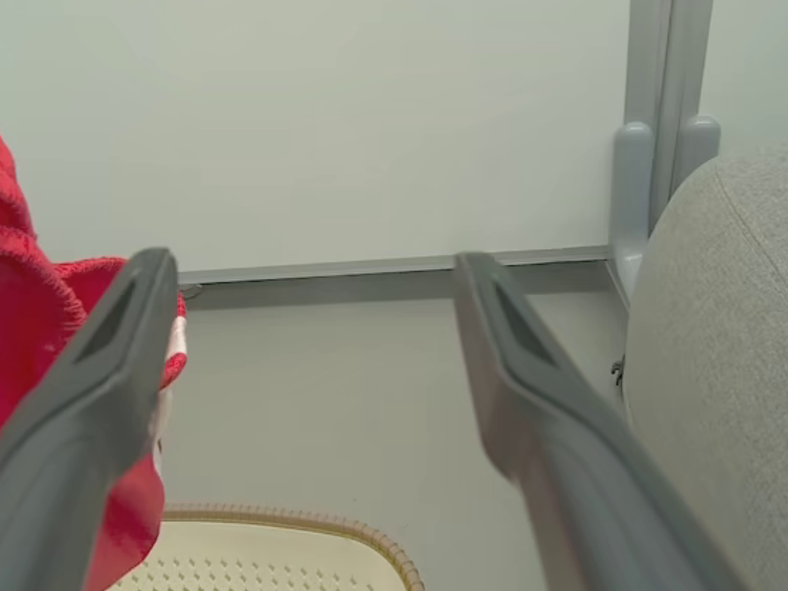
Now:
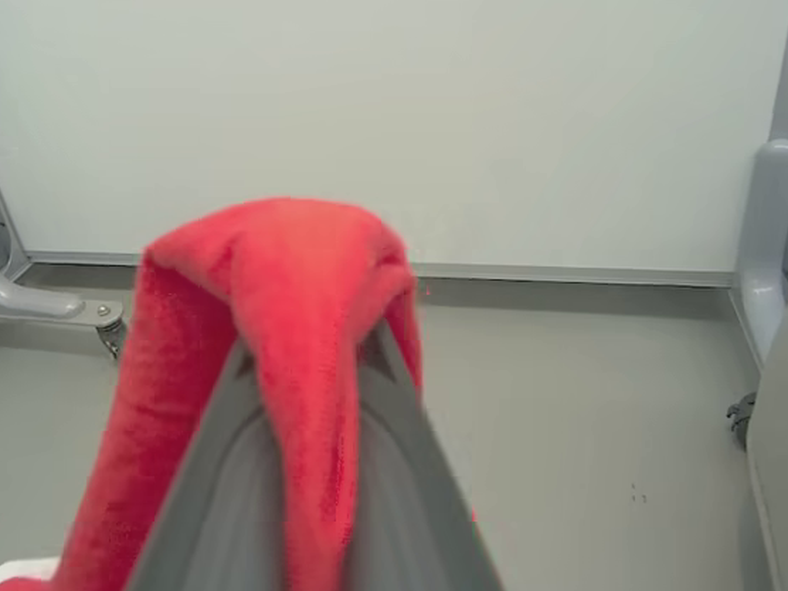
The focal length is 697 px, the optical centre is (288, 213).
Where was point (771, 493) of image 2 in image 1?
[639, 424]
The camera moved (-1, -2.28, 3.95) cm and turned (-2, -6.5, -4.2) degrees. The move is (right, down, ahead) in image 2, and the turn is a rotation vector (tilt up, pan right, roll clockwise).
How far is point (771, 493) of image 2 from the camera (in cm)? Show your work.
In image 1: (639, 424)
Lens distortion: too large to triangulate
Depth by eye ~ 44.1 cm
